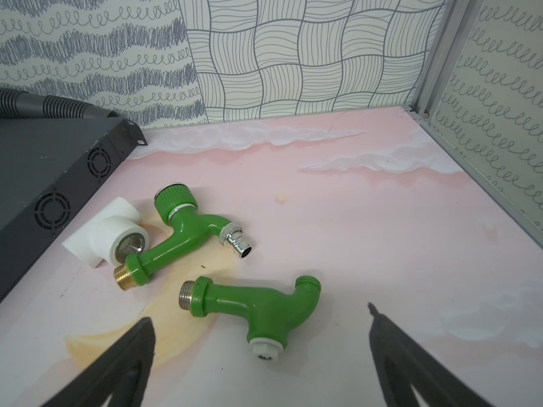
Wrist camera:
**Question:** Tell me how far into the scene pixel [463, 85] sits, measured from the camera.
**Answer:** It's roughly 370 mm from the lens.

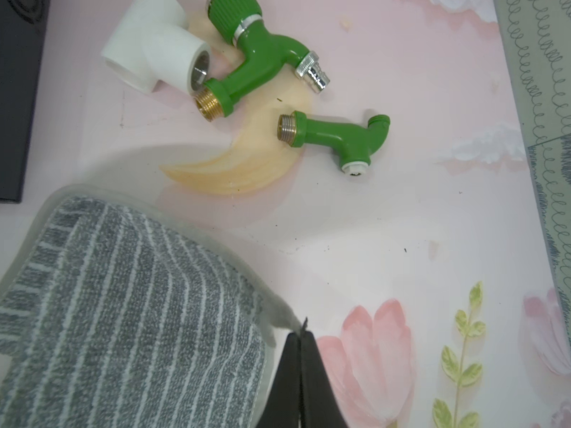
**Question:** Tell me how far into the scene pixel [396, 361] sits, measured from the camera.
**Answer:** It's roughly 217 mm from the lens.

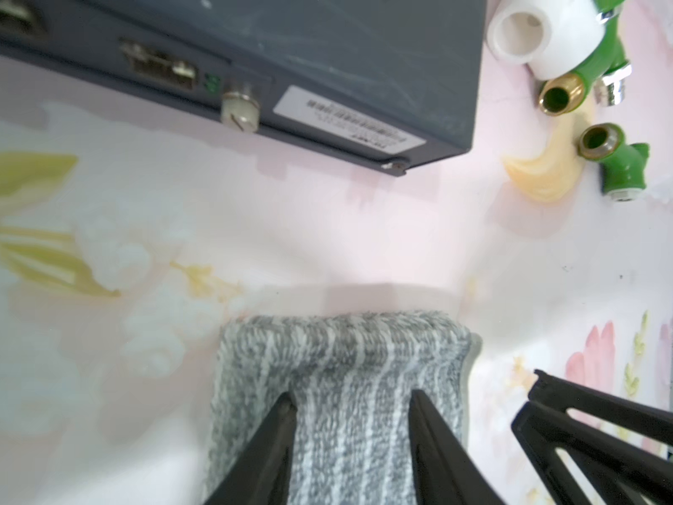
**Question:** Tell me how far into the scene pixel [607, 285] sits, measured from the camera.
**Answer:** It's roughly 234 mm from the lens.

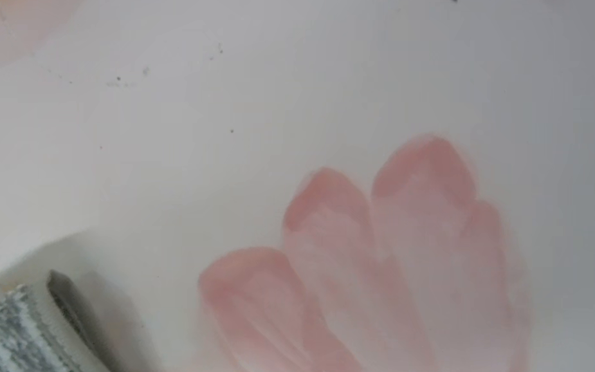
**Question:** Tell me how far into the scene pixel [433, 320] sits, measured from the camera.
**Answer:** It's roughly 164 mm from the lens.

